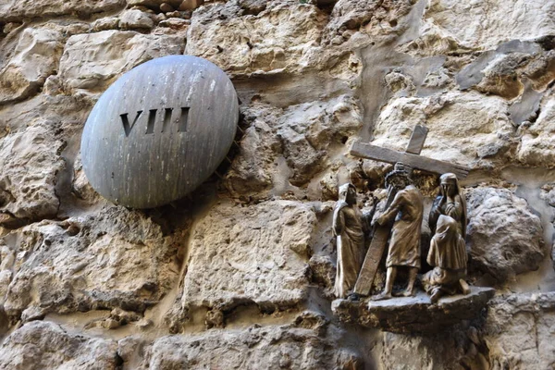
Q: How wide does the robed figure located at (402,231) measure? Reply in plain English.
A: 0.4 ft
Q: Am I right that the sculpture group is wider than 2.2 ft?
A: No.
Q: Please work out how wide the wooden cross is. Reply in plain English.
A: roughly 1.1 ft
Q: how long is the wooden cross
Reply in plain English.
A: 1.7 ft end to end.
